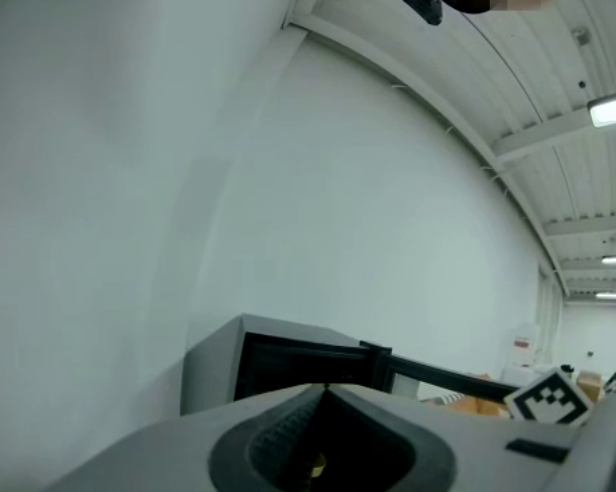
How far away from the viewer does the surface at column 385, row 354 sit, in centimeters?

Maybe 45.5 cm.

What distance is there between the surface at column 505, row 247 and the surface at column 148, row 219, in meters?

Around 2.807 m, point to point.

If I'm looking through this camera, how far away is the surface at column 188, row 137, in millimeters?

Maybe 720 mm.

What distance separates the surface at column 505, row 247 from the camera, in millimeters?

The surface at column 505, row 247 sits about 1622 mm away.

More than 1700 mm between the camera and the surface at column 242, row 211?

No.

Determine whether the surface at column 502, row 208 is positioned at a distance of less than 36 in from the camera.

No.

